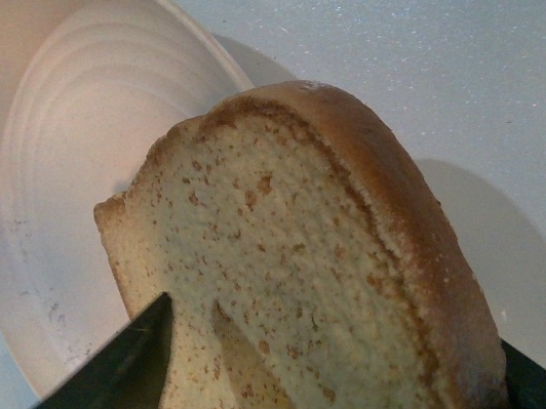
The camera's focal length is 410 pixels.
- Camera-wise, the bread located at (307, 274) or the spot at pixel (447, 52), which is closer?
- the bread located at (307, 274)
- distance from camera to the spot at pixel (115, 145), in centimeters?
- 18.4 centimeters
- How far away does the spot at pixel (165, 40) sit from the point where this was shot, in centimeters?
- 14.7 centimeters
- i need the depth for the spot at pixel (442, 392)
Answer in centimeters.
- 6.0 centimeters
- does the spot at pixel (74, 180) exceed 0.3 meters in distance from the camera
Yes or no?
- no
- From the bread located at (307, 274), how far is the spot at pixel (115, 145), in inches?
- 5.5 inches
